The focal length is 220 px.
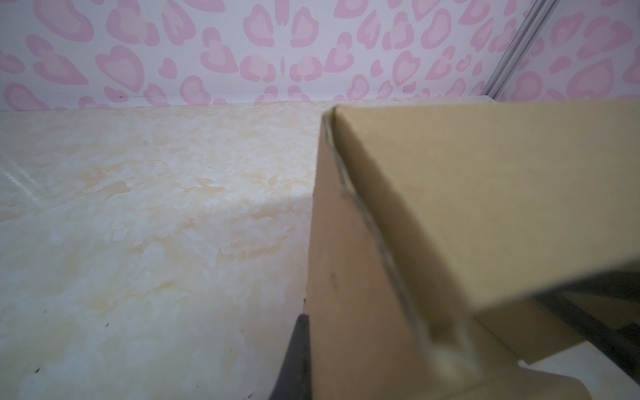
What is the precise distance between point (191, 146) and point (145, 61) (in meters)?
0.204

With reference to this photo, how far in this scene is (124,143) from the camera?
14.51 inches

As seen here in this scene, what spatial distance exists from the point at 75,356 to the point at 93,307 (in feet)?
0.125

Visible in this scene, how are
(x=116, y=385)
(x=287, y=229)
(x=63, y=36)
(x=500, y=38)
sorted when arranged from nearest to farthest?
(x=116, y=385) → (x=287, y=229) → (x=63, y=36) → (x=500, y=38)

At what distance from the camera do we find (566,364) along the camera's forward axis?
8.33 inches

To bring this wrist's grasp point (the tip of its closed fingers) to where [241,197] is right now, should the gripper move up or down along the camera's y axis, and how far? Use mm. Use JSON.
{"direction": "up", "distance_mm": 54}

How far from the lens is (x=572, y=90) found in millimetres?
503

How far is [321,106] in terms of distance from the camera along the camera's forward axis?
0.503 metres

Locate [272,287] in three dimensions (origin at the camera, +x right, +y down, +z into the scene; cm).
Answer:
(-4.2, 8.7, 23.6)

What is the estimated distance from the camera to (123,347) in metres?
0.194

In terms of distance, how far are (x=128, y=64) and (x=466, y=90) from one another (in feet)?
2.689

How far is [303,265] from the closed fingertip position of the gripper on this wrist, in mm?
164

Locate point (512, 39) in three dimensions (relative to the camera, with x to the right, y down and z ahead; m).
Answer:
(0.510, -0.381, 0.567)

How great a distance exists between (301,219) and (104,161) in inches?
12.32

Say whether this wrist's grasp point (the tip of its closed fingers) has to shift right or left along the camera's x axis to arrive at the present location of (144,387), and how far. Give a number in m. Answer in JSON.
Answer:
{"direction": "left", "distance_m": 0.132}

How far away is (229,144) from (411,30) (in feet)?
1.524

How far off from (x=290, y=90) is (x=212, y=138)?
0.225 metres

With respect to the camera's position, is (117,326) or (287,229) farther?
(287,229)

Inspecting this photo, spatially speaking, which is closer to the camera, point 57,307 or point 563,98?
point 57,307

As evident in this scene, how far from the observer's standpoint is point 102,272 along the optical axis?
23.3 cm

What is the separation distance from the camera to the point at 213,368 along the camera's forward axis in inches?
7.45

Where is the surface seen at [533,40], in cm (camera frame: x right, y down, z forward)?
(54.9, -36.9, 55.3)

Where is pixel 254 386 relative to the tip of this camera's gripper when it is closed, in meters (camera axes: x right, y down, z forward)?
(-0.046, 0.092, 0.090)

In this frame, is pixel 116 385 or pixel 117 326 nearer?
pixel 116 385

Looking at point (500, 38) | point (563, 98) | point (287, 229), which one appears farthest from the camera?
point (500, 38)

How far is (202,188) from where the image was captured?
0.319m

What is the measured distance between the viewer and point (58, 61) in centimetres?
39.6
